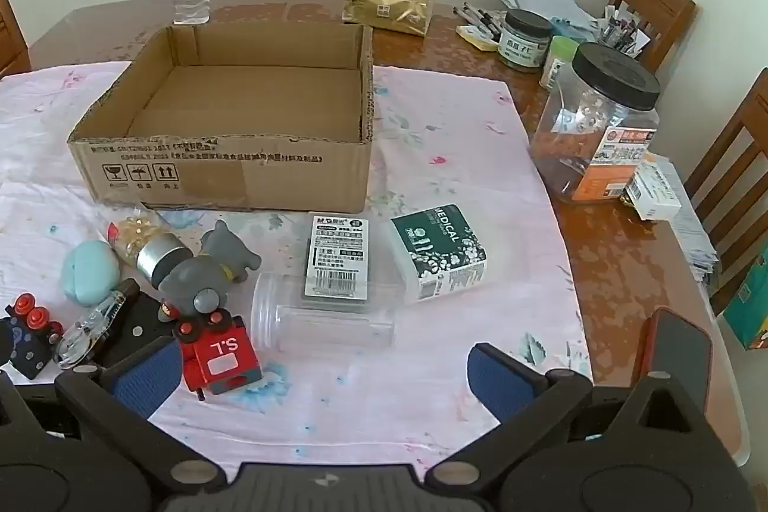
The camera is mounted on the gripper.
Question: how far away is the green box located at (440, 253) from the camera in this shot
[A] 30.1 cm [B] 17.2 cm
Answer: [A]

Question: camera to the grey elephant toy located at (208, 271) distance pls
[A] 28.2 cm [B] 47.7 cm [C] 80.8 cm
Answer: [A]

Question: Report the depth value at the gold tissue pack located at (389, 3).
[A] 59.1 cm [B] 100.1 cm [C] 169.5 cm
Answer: [A]

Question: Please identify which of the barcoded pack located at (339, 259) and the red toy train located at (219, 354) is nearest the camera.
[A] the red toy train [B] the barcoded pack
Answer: [A]

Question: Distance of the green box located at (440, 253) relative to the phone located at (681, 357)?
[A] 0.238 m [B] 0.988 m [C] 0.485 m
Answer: [A]

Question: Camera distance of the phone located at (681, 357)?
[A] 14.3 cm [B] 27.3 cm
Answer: [B]

